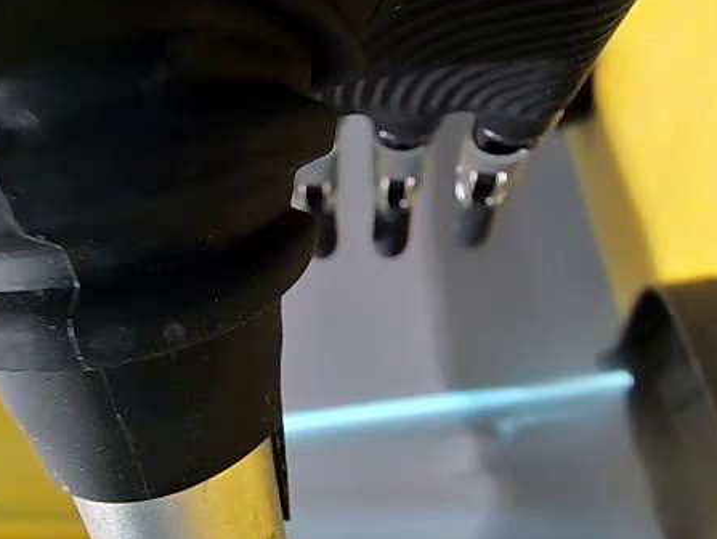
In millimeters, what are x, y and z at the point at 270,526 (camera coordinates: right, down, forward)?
(-19, 55, 99)

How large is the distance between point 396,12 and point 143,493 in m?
0.093

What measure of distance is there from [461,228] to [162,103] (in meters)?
0.183

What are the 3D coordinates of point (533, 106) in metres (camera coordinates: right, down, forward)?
(0.041, -0.038, 0.123)

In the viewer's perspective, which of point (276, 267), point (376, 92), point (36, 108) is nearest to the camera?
point (36, 108)

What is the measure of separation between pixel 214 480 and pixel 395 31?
87 mm

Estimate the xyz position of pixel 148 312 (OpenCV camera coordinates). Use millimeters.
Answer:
(-27, 6, 62)

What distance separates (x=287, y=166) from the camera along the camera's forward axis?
6.8 cm

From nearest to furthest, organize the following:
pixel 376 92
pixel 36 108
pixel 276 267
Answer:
pixel 36 108, pixel 276 267, pixel 376 92

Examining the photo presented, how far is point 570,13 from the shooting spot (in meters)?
0.091

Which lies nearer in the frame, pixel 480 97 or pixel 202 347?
pixel 202 347

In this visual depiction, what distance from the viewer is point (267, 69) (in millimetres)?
62

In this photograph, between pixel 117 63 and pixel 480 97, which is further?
pixel 480 97

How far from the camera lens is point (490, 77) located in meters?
0.108

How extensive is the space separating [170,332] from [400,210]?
0.491 feet

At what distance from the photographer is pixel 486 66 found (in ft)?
0.340

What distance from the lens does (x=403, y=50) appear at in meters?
0.096

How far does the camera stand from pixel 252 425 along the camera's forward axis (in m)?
0.086

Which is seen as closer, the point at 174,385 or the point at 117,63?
the point at 117,63

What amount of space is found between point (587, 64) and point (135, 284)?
0.329ft

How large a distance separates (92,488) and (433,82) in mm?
103

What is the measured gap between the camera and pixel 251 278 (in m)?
0.068

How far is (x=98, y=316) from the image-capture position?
0.060 metres
